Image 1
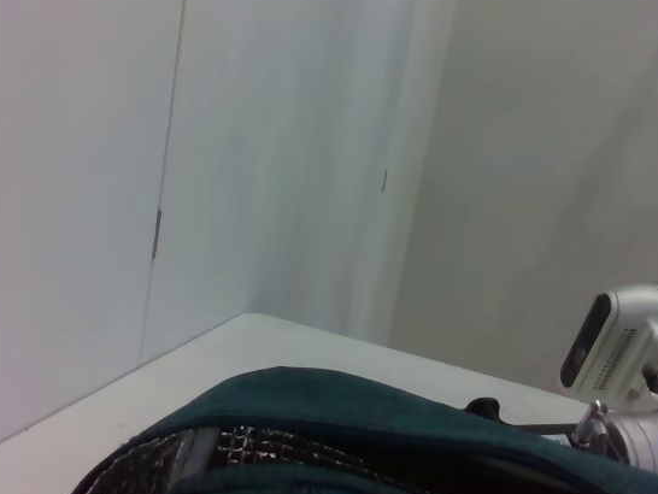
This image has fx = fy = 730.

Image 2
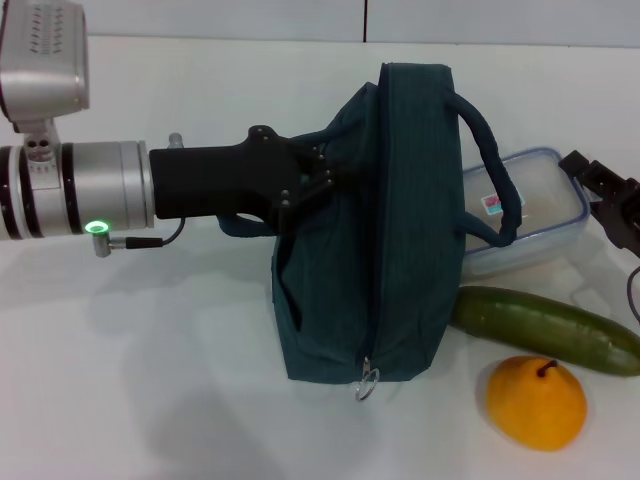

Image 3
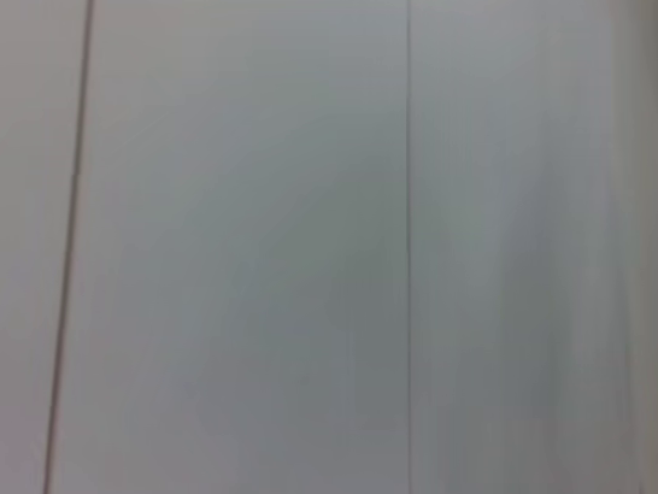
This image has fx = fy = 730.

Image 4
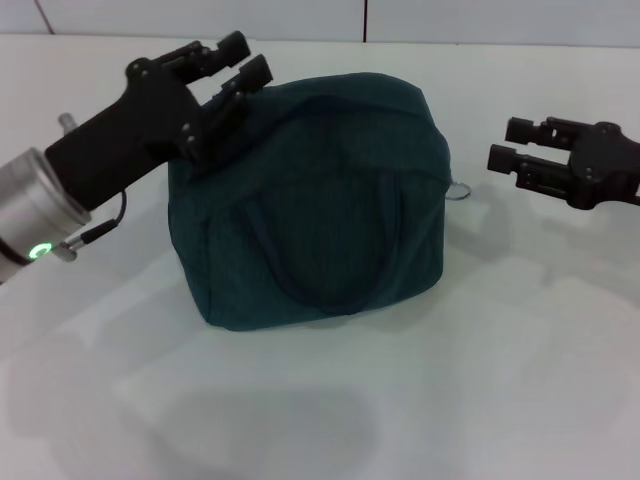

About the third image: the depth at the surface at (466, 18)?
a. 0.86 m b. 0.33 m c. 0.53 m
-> a
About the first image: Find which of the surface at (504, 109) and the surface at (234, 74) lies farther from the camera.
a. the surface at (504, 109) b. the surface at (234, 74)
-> a
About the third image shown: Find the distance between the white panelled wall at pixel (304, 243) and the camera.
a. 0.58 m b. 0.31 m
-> a
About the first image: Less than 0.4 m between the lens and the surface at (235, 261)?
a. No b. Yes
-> a
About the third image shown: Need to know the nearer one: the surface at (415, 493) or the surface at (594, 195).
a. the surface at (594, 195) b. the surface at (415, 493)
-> b
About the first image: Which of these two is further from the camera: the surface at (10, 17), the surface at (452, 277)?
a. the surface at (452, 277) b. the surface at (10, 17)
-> a
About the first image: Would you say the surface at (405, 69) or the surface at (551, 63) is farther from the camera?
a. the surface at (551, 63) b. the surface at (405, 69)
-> a
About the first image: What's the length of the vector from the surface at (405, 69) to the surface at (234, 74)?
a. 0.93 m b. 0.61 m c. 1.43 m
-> b
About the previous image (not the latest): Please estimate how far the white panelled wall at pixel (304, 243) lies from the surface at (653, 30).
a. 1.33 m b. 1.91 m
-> a
